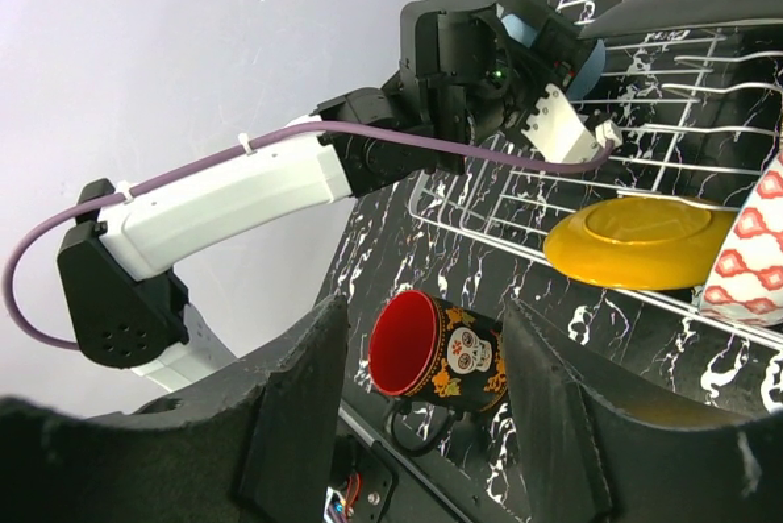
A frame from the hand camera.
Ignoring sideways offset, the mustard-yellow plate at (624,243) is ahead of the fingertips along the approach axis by fourteen centimetres.
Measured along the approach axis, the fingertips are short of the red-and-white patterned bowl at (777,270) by eight centimetres.
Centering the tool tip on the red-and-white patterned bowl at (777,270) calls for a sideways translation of eighteen centimetres to the right.
